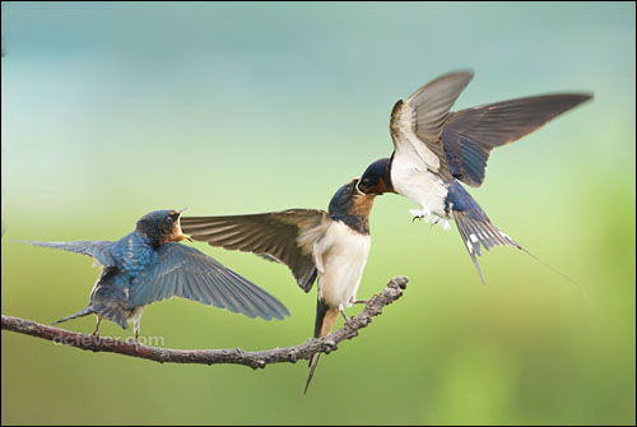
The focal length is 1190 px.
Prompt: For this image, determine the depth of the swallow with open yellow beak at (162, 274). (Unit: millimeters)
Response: 754 millimeters.

